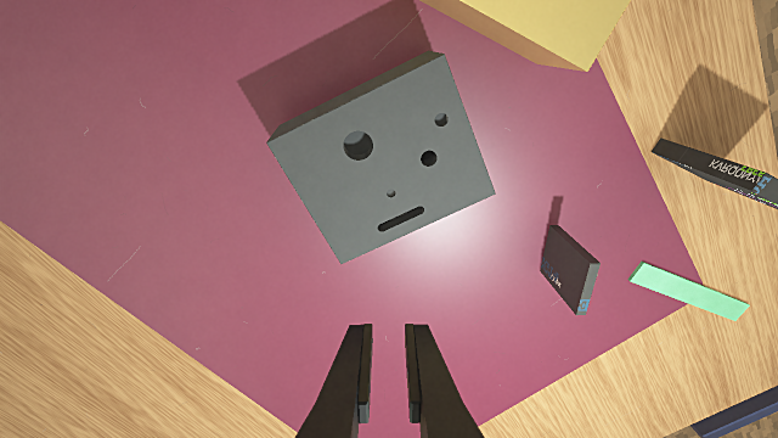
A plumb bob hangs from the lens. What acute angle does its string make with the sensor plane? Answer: 65 degrees
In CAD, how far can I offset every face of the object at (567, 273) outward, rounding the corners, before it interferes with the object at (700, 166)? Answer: 97 mm
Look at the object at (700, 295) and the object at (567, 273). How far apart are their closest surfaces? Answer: 87 mm
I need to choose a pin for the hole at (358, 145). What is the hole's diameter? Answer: 20 mm
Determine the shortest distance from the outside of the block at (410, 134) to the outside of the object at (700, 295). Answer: 202 mm
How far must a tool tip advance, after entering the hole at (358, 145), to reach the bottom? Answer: 14 mm
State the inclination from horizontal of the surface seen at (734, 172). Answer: 90 degrees
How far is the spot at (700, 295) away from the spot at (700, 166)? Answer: 188 mm
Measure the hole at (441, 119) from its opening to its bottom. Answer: 6 mm
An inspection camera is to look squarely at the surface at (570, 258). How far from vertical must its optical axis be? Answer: 90 degrees
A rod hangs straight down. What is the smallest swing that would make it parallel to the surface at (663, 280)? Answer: 90 degrees
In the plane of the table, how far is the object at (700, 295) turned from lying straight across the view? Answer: 24 degrees
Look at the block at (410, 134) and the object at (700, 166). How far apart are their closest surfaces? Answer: 155 mm
